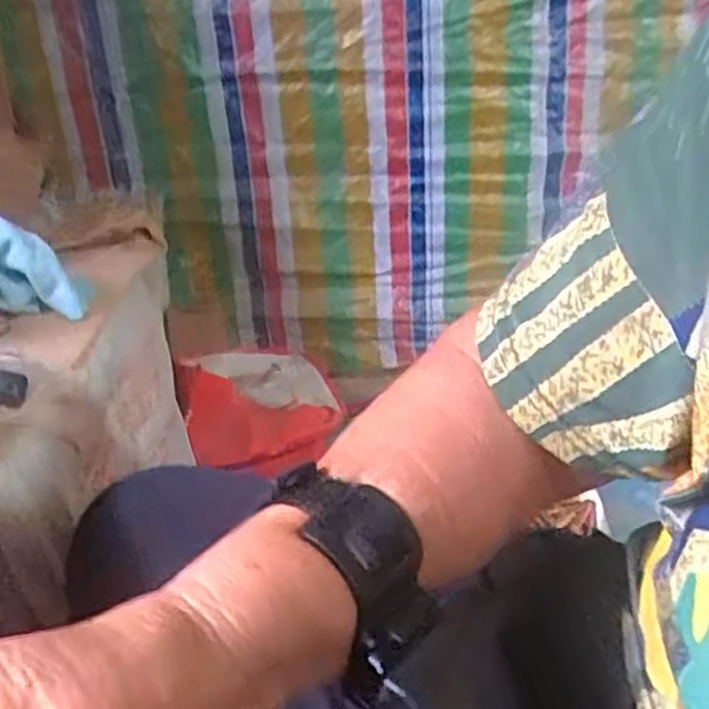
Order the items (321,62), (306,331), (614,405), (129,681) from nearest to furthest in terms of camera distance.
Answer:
1. (129,681)
2. (614,405)
3. (321,62)
4. (306,331)

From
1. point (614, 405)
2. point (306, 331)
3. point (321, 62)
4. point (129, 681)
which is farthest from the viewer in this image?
point (306, 331)

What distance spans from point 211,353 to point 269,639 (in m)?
1.041

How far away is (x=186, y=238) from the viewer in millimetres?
1213

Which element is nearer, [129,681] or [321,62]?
[129,681]

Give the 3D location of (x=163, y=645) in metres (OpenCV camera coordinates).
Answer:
(-0.049, 0.075, 0.194)

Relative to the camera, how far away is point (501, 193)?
1.243 metres

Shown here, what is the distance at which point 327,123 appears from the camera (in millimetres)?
1203

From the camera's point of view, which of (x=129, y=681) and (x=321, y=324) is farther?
(x=321, y=324)

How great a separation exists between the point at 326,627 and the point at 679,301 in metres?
0.152

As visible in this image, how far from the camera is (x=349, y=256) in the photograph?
1296 millimetres

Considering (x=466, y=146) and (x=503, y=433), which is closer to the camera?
(x=503, y=433)

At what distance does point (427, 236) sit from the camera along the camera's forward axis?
128.3 centimetres

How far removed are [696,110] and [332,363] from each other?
1068 millimetres

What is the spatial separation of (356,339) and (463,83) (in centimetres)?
43.1

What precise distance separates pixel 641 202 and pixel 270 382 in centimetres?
100.8

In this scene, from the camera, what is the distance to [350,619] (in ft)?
0.789

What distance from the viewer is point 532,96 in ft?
3.918

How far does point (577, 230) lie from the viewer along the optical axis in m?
0.279

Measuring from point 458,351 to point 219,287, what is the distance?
95.7 cm

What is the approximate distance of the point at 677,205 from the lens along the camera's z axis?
0.250 meters

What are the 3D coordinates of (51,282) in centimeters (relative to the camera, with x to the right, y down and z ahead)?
(-26.6, -6.3, 68.3)

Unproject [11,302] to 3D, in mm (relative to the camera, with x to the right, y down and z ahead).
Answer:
(-308, -46, 697)
